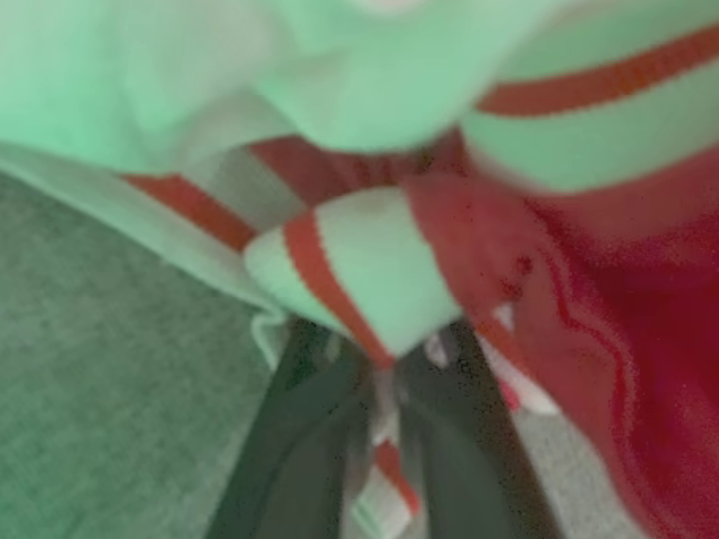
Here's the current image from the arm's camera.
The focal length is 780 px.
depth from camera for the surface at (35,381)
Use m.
~0.092 m
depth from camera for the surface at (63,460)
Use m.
~0.095 m
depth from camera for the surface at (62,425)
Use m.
~0.094 m
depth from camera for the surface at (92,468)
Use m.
~0.097 m
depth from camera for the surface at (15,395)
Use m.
~0.091 m
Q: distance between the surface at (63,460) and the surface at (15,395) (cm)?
~1.0 cm
